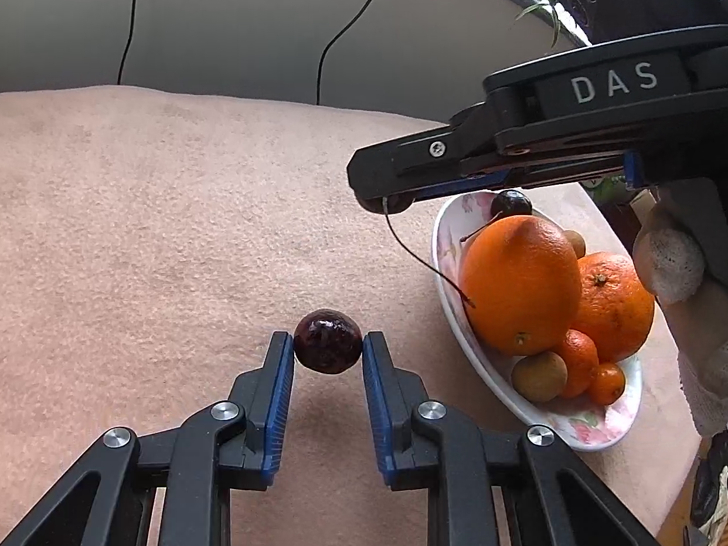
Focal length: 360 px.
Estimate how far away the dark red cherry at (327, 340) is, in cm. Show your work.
Real size ≈ 2.3 cm
Edges: (327, 309), (327, 374)
Size in pixels = 374 - 309 = 65 px
Distance from the camera = focal length * real size / size in pixels = 360 * 2.3 / 65 = 12.7 cm
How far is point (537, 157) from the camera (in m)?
0.080
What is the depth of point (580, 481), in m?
0.048
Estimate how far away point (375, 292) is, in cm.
18.2
